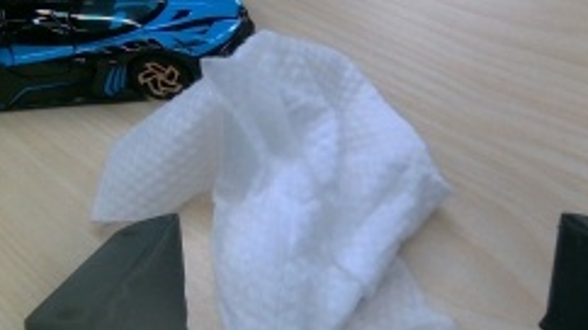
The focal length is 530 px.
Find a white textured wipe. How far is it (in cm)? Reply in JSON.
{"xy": [283, 134], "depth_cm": 14.8}
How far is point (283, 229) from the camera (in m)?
0.141
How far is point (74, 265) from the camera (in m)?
0.168
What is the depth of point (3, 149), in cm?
20.1
